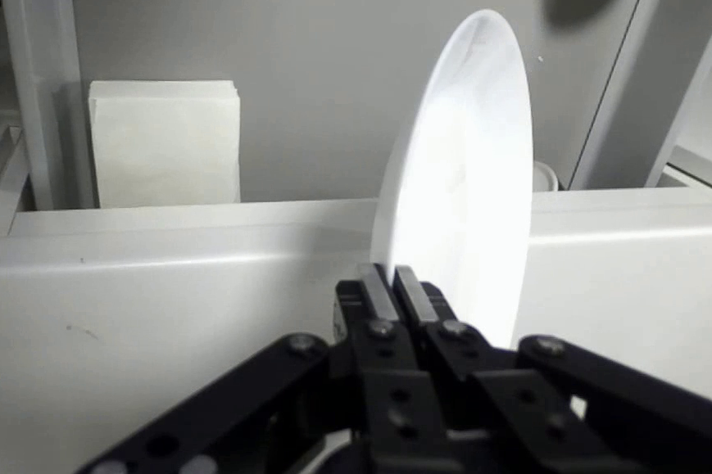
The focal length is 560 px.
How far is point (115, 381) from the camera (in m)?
0.335
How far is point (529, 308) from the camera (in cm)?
38.2
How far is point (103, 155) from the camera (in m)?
0.416
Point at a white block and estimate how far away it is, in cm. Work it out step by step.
Pixel: (164, 123)
Endpoints: (92, 144), (238, 144)
Apparent size = 238 - 92 = 146 px
Actual size: about 10.8 cm
Distance from the camera = focal length * actual size / apparent size = 560 * 10.8 / 146 = 41.4 cm
